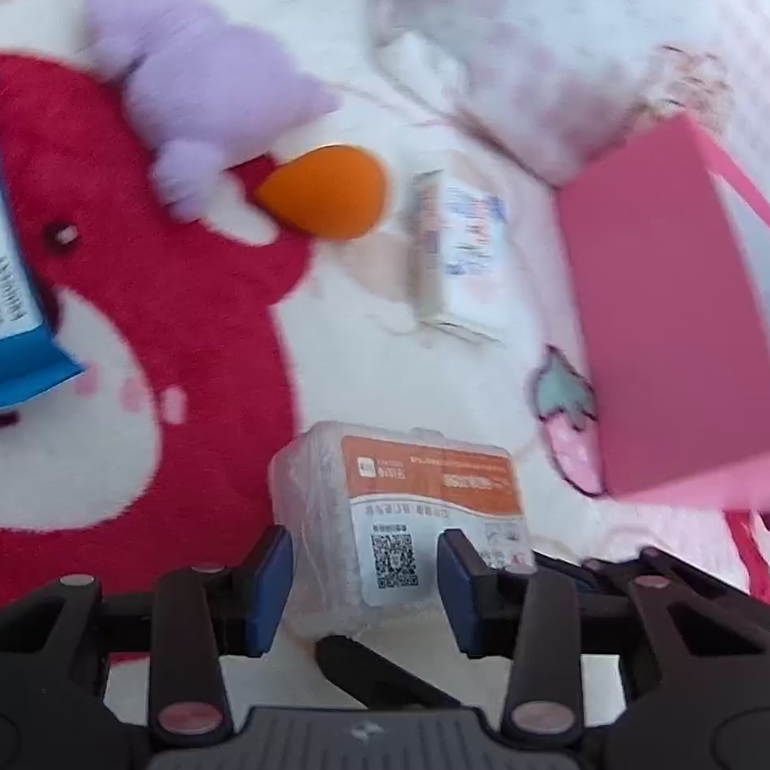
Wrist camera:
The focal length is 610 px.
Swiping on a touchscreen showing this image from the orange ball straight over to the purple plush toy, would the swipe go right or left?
left
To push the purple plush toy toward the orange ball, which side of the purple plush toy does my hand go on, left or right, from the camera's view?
left
